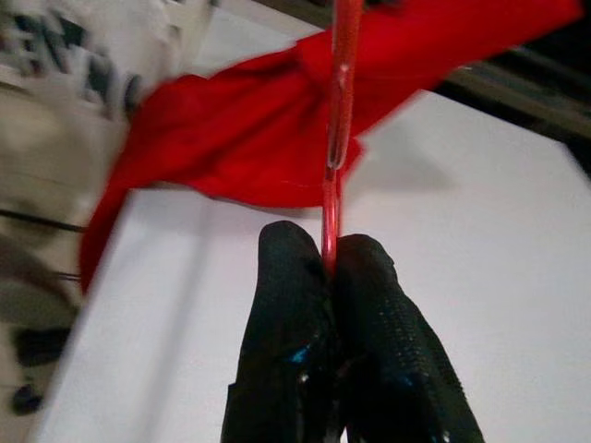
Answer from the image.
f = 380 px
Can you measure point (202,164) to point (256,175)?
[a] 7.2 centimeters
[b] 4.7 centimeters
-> [b] 4.7 centimeters
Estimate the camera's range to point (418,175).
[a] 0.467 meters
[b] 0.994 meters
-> [a] 0.467 meters
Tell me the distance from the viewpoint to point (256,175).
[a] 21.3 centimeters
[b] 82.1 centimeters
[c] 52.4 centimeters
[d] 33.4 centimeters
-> [d] 33.4 centimeters
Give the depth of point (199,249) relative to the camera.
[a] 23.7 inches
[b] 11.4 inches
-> [b] 11.4 inches
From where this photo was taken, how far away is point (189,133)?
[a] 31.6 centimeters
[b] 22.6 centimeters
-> [a] 31.6 centimeters
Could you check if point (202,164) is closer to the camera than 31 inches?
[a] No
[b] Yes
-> [b] Yes
